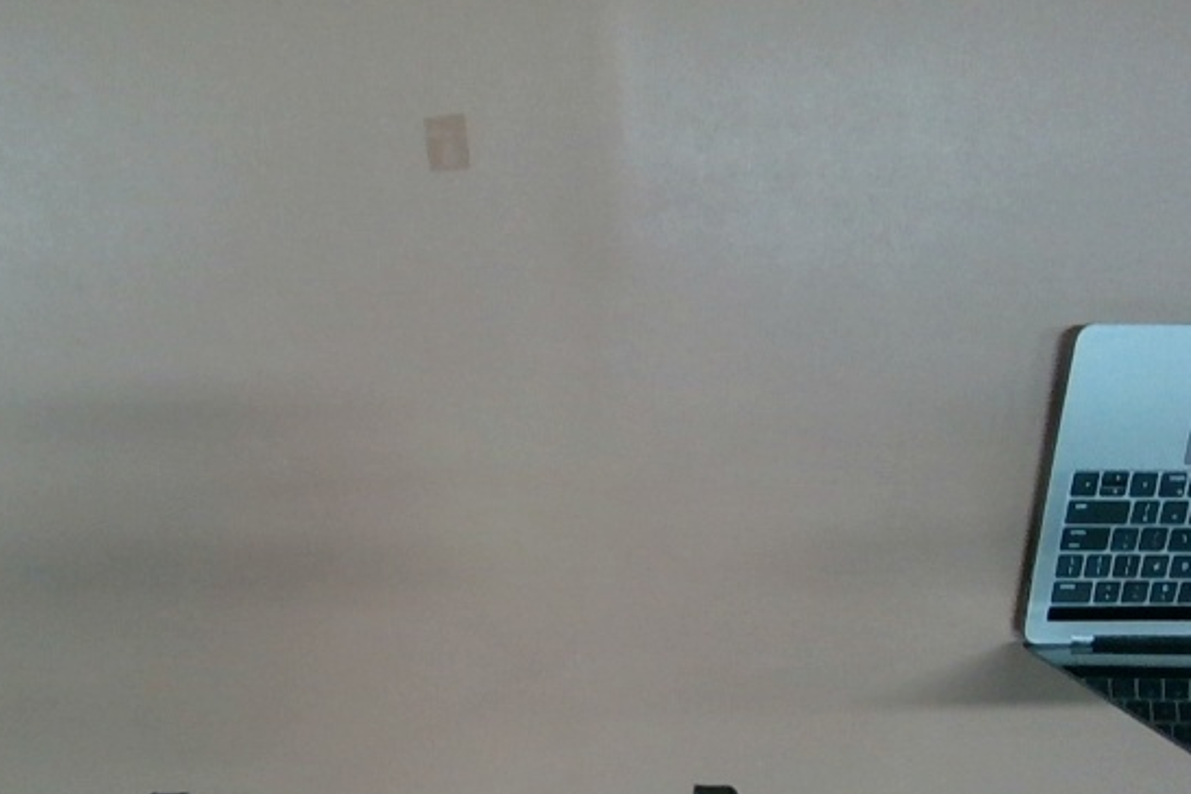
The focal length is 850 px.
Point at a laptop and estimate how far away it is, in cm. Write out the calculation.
Location: (1107, 598)
Edge pixels: (1105, 326), (1105, 696)
Apparent size = 696 − 326 = 370 px
Actual size ≈ 22.6 cm
Depth = focal length × actual size / apparent size = 850 × 22.6 / 370 = 51.9 cm
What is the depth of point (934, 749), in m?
0.585
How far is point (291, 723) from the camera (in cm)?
57.5
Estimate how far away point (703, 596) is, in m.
0.555
